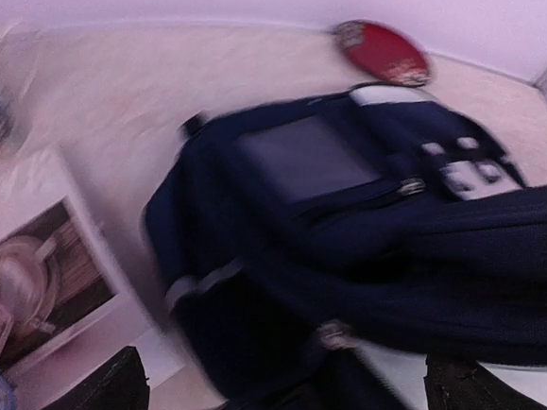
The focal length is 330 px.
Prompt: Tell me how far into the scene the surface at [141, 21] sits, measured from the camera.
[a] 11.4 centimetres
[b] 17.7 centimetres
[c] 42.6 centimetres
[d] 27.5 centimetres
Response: c

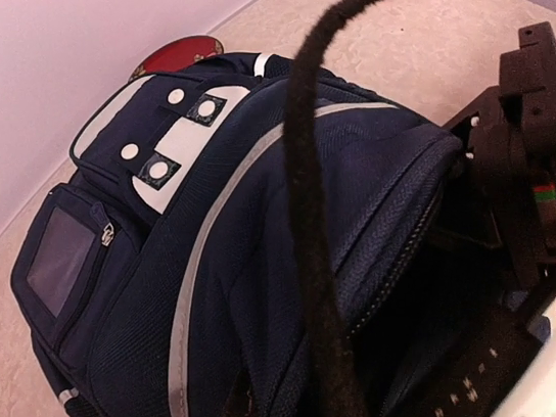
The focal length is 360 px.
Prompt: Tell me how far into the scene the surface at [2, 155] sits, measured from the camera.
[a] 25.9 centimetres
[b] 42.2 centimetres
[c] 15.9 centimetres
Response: b

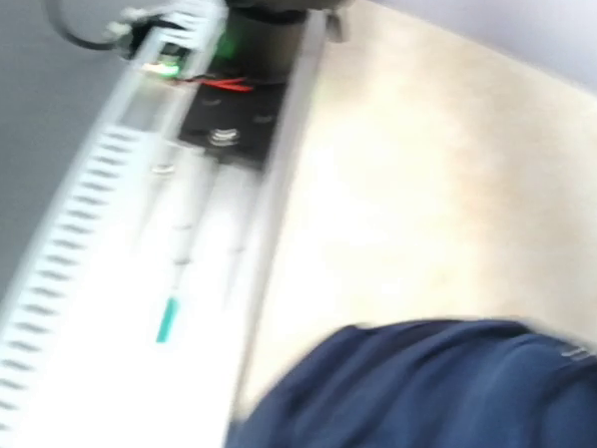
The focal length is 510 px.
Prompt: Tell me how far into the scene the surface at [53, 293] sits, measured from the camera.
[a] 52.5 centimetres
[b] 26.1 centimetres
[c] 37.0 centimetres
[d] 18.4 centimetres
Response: b

